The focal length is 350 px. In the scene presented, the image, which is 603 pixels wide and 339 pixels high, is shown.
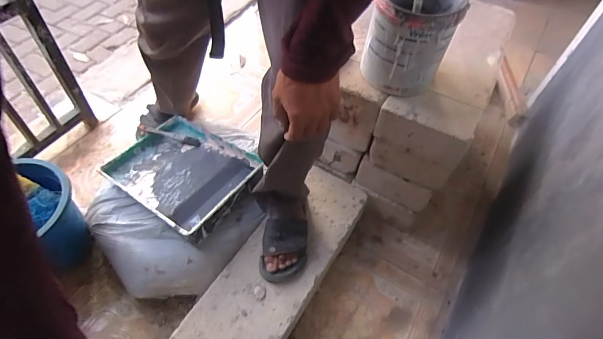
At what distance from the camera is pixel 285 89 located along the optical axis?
1.509 feet

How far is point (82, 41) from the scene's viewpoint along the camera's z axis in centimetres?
184.6

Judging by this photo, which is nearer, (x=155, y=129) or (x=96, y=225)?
(x=96, y=225)

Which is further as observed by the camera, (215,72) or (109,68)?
(109,68)

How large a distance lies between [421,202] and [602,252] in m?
0.512

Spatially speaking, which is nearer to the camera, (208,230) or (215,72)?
(208,230)

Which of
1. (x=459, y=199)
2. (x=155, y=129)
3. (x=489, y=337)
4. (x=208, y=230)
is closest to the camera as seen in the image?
(x=489, y=337)

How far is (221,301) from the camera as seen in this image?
0.799 m

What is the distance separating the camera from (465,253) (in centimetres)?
100.8

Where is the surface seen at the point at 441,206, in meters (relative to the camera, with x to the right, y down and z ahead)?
(0.450, 0.119, 1.142)

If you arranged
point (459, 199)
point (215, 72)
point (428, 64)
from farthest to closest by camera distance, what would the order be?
point (215, 72)
point (459, 199)
point (428, 64)

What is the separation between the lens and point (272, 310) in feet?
2.593

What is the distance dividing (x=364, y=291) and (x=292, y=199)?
32.2cm

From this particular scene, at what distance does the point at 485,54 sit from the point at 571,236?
571mm

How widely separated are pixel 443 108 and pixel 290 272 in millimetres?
508

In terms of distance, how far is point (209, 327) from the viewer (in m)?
0.765

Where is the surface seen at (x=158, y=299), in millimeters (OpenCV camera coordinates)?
(-355, 322, 879)

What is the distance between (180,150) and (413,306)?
0.767 m

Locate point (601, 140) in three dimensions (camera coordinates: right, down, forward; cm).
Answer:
(49.3, -4.8, 58.3)

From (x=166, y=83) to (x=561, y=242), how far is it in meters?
0.936

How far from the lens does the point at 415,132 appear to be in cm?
77.4

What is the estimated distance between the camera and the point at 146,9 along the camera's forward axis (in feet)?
2.301

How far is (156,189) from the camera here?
0.926 m
